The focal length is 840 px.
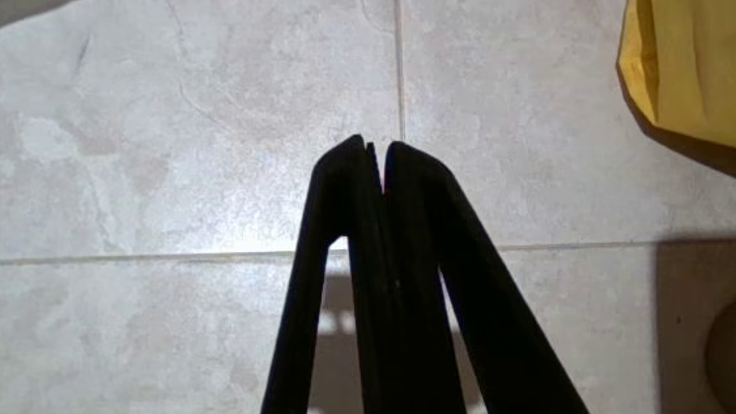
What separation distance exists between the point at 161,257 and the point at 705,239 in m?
0.387

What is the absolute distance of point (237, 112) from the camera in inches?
23.82

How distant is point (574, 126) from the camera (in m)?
0.616

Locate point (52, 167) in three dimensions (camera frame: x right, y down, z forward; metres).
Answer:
(-0.227, -0.028, 0.597)

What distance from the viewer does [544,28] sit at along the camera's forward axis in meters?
0.618

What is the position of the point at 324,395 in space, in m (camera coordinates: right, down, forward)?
(-0.032, 0.134, 0.605)

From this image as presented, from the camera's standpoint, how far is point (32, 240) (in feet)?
1.947

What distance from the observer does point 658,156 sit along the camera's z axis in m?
0.618

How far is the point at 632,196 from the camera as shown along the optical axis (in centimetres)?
61.6

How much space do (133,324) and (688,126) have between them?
1.303 ft

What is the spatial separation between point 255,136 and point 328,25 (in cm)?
9.6

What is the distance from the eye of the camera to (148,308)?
59.5 centimetres

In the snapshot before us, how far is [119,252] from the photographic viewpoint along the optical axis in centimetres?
59.6

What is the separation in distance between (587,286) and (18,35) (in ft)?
1.464

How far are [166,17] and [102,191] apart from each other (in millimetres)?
134

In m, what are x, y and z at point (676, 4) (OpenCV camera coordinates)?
(0.193, -0.128, 0.545)

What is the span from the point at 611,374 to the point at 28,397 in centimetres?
41.2

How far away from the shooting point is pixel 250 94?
23.86 inches
